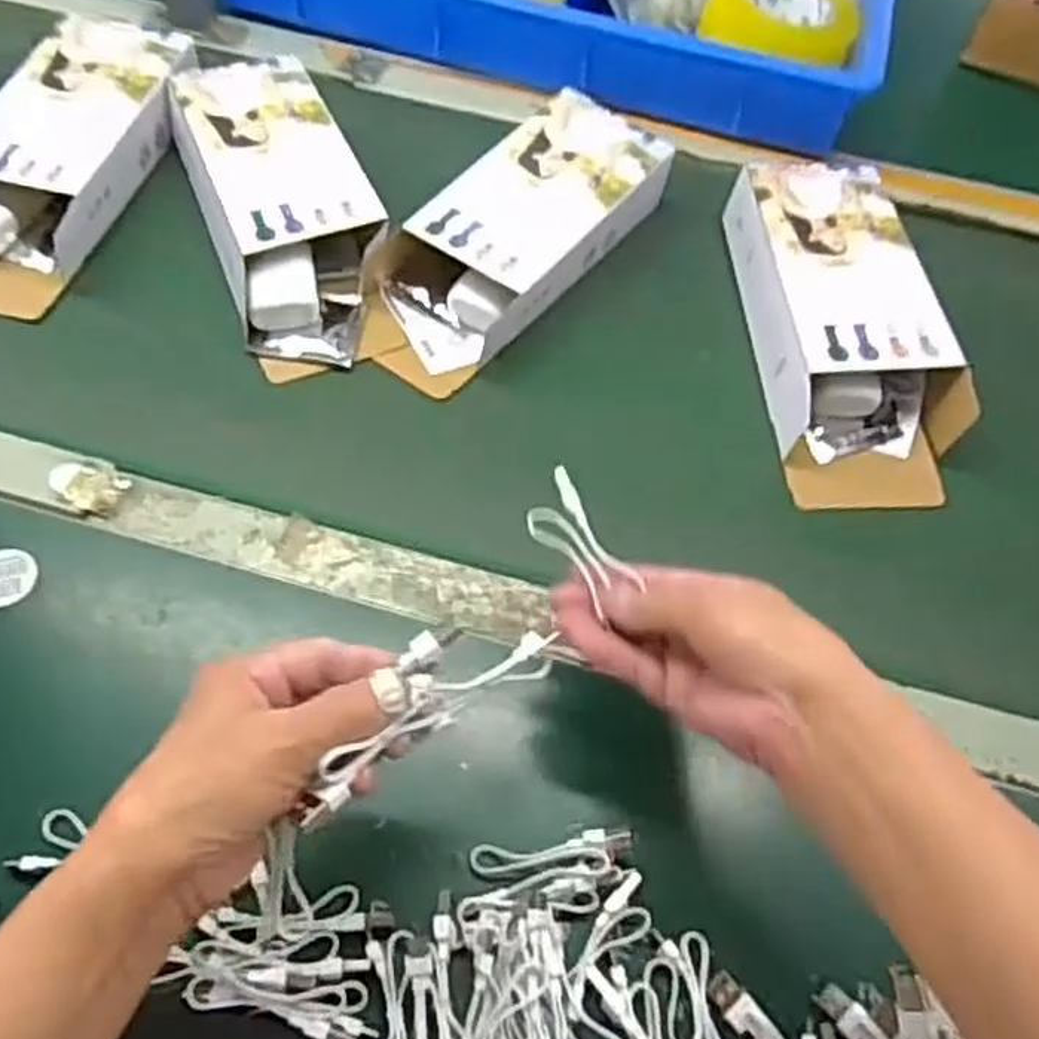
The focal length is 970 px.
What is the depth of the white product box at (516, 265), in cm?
66.1
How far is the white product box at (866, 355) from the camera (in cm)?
63.9
